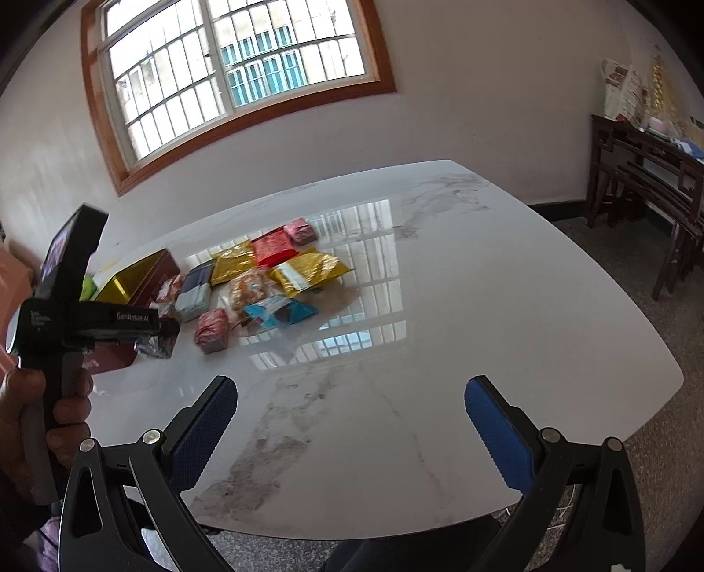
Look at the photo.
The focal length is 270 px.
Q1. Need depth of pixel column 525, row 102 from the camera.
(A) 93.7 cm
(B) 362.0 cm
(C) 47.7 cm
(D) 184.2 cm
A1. A

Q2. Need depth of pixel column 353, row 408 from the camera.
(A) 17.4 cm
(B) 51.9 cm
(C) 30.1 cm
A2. A

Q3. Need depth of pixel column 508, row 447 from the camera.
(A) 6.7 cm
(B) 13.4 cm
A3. A

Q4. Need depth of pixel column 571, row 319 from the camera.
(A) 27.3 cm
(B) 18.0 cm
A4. B

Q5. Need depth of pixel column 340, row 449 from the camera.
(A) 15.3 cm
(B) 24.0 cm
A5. A

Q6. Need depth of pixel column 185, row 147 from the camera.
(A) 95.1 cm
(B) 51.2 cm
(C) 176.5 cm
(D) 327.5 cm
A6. A

